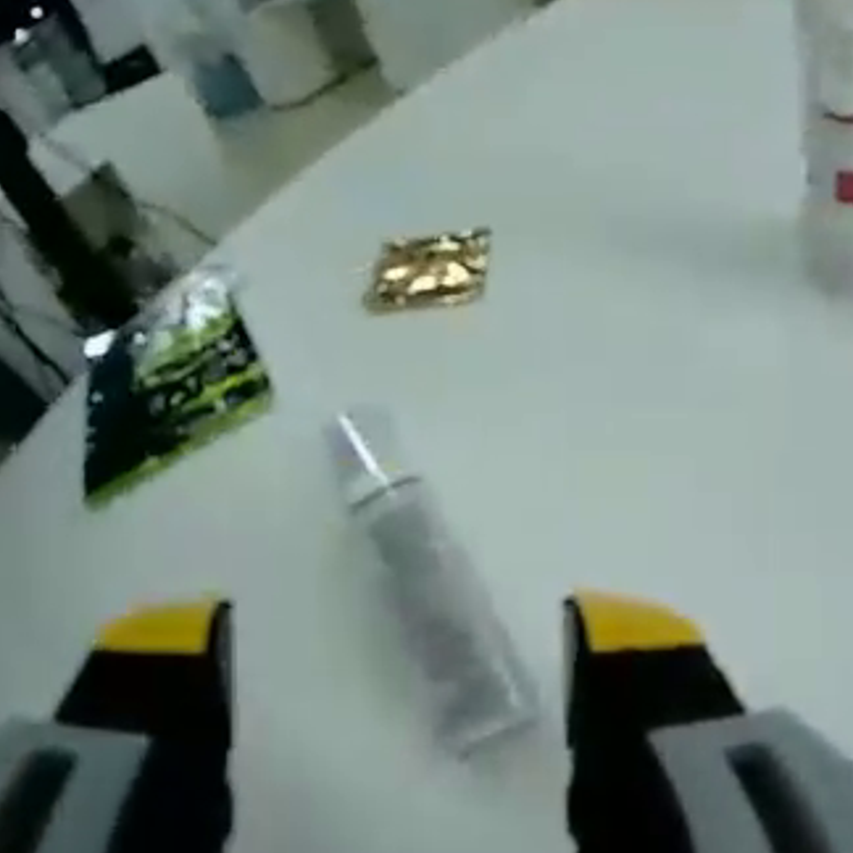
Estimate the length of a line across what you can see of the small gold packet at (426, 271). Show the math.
Real span ~ 6.2 cm
Opposite edges: (371, 277), (484, 265)
Span in the image = sqrt((484 - 371)**2 + (277 - 265)**2) = 114 px
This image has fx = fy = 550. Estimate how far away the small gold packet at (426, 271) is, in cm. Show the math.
Distance = focal length * real span / span in the image = 550 * 6.2 / 114 = 29.9 cm
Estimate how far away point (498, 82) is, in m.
0.475
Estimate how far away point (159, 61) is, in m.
3.558
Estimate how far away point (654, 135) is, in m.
0.325
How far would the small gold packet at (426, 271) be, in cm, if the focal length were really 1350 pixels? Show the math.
Distance = focal length * real span / span in the image = 1350 * 6.2 / 114 = 73.4 cm
